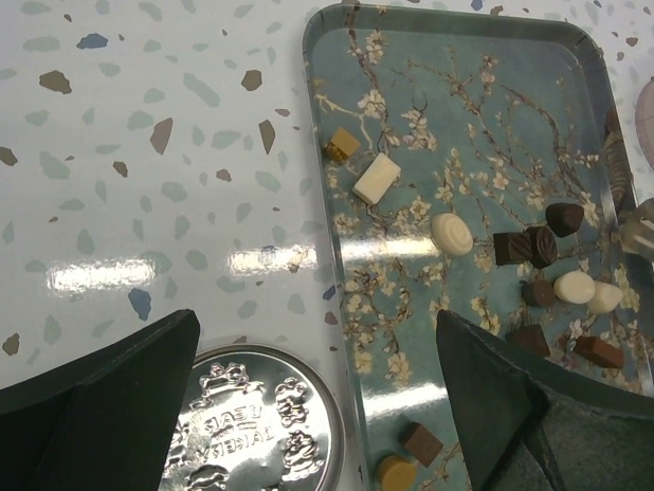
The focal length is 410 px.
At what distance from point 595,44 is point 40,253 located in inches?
19.85

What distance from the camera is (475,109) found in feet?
1.181

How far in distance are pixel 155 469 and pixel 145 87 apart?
262 mm

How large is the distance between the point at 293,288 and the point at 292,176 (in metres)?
0.084

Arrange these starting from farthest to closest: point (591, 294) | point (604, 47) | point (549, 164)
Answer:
point (604, 47)
point (549, 164)
point (591, 294)

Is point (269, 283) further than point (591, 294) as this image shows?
No

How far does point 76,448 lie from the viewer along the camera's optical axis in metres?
0.079

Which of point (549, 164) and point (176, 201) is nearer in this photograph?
point (176, 201)

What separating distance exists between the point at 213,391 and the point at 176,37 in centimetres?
25.2

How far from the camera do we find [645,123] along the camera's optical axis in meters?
0.413

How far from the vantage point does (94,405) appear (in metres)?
0.085

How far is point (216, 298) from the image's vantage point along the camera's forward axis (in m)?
0.283

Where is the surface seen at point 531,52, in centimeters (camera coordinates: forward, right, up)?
(39.1, 19.8, 18.6)

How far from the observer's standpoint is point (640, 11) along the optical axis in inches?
17.74

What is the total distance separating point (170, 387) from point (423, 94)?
12.22 inches

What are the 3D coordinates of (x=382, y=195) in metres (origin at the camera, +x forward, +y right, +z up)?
(0.306, 0.041, 0.037)

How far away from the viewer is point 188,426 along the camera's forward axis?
26.3cm

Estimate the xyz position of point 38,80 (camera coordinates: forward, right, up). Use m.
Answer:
(0.274, -0.189, 0.108)

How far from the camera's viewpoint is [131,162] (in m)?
0.282

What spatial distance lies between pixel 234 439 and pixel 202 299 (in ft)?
0.309

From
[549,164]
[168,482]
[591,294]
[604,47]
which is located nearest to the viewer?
[168,482]

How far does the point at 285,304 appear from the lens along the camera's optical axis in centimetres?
29.5

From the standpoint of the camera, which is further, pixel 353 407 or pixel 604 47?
pixel 604 47
